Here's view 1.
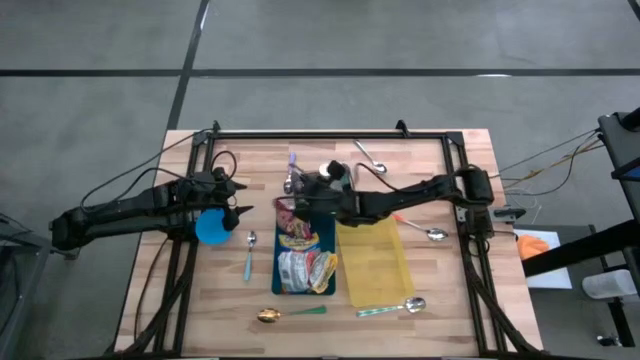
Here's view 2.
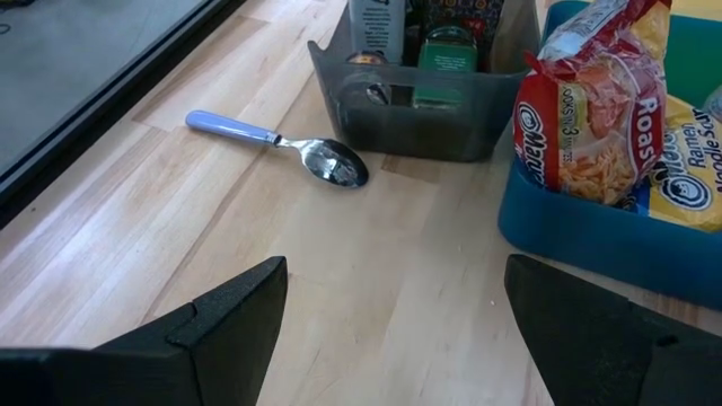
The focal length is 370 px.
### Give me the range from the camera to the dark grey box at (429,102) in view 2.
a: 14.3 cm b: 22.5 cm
b

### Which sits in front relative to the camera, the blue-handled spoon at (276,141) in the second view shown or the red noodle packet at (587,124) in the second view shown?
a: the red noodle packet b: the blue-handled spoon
a

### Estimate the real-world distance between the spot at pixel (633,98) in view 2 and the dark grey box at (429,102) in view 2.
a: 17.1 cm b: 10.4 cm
b

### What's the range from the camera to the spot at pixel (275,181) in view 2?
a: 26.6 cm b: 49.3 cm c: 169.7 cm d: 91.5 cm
a

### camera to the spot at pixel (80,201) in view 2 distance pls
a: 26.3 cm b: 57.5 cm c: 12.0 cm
a

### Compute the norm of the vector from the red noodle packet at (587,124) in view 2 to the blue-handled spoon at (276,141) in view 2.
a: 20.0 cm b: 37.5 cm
a

